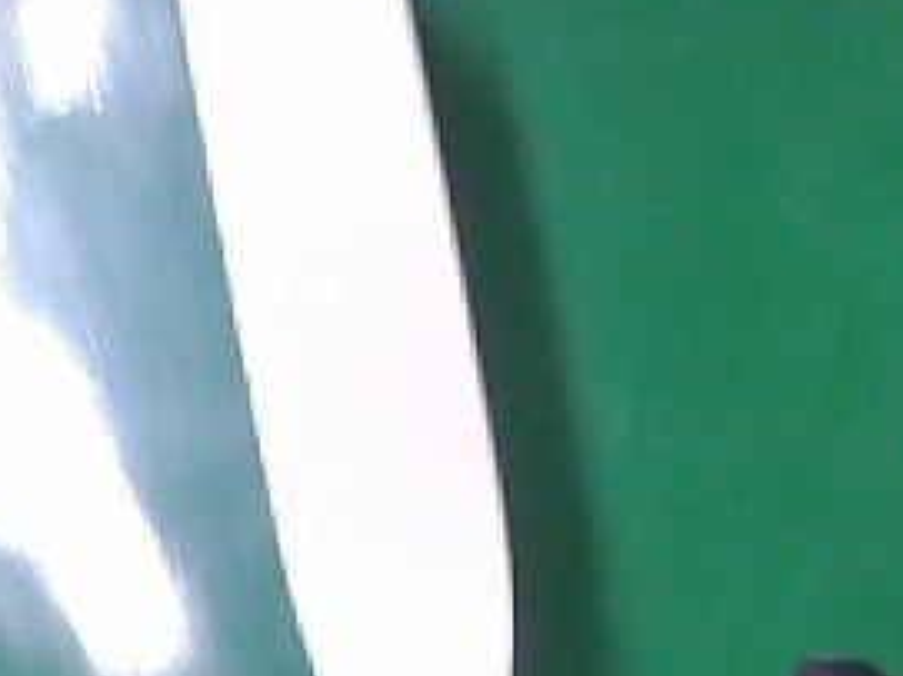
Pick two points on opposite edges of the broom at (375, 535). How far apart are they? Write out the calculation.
True size ≈ 3.7 cm
Edges: (280, 553), (503, 513)
Size in the image = sqrt((503 - 280)^2 + (553 - 513)^2) = 227 px
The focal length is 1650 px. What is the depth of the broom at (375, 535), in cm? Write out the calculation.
Depth = focal length * true size / size in the image = 1650 * 3.7 / 227 = 26.9 cm
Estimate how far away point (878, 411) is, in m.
0.318
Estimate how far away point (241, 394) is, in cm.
32.4
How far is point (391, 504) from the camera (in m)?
0.264
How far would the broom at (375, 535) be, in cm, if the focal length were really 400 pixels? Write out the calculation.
Depth = focal length * true size / size in the image = 400 * 3.7 / 227 = 6.5 cm
